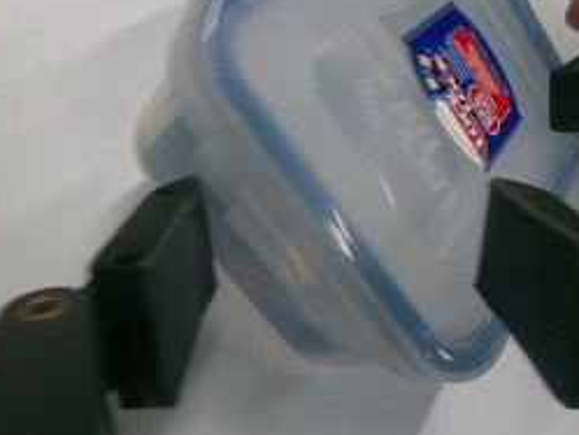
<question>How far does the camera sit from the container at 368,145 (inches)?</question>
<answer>4.4 inches</answer>
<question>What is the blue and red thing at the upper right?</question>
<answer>A brand label</answer>
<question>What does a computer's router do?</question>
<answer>Directs data between networks</answer>
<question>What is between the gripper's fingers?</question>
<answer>A clear plastic container</answer>
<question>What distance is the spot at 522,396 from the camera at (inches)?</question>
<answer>6.3 inches</answer>
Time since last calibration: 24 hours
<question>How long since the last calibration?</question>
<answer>The last calibration was 24 hours ago.</answer>
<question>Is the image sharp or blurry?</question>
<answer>Blurry</answer>
